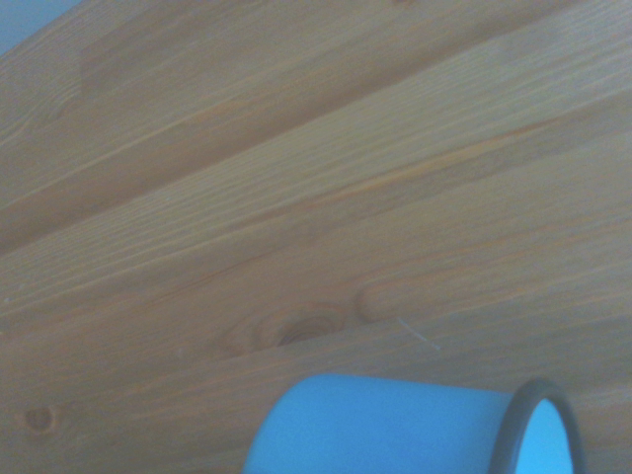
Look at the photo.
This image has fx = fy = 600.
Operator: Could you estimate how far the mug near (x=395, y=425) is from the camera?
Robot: 16.5 cm
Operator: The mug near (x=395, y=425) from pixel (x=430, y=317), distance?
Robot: 7.8 cm
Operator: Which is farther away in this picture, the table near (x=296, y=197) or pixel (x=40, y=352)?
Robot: pixel (x=40, y=352)
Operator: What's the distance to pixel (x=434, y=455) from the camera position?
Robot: 15.2 cm
